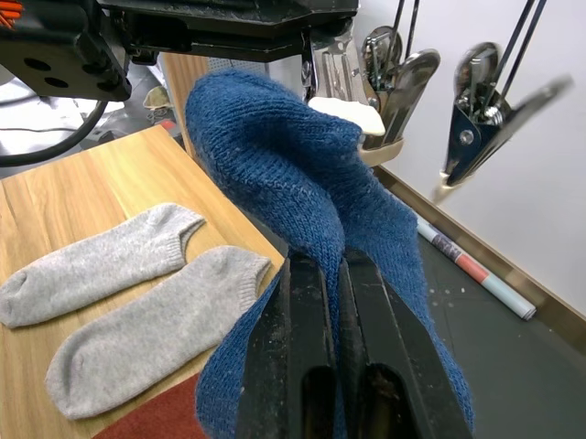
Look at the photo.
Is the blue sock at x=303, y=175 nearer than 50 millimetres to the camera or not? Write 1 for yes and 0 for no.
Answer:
0
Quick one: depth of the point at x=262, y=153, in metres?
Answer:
0.092 metres or so.
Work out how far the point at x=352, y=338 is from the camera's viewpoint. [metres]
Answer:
Close to 0.067 metres.
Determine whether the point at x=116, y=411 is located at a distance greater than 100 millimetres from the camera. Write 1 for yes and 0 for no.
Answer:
1
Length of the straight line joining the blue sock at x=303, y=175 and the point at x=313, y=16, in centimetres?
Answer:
~6.4 centimetres
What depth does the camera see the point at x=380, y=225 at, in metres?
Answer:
About 0.122 metres from the camera.
